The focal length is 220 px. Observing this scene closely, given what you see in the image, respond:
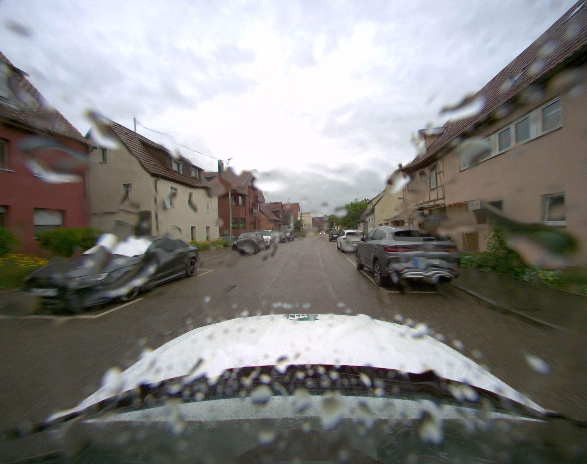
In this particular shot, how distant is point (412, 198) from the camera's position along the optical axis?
675 inches

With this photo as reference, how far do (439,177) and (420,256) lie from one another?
33.3ft

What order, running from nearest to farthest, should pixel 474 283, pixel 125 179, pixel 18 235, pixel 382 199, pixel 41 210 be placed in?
1. pixel 474 283
2. pixel 18 235
3. pixel 41 210
4. pixel 125 179
5. pixel 382 199

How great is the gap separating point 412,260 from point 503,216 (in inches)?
170

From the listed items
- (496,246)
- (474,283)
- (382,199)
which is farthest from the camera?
(382,199)

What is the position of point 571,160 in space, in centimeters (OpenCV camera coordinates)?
(743, -188, 595)

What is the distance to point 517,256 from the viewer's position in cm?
658

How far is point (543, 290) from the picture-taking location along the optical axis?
5.37 meters

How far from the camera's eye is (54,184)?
9231 mm

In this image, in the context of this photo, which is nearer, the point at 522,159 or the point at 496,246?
the point at 496,246

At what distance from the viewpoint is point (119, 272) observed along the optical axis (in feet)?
15.5

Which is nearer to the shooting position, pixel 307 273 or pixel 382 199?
pixel 307 273

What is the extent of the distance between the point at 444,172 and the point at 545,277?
831cm

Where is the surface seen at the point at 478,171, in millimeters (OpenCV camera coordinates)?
(7897, -2557, 9584)

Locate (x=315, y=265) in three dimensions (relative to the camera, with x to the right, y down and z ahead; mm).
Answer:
(814, 1543, 9974)

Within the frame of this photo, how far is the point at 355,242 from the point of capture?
15117 millimetres

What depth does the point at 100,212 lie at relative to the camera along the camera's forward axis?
14590mm

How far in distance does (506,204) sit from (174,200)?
2222 centimetres

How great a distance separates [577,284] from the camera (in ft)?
16.5

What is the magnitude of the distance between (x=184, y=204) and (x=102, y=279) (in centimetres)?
1454

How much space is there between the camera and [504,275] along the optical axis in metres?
6.64

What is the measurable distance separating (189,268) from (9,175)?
7.50 m

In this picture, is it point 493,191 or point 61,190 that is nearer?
point 493,191
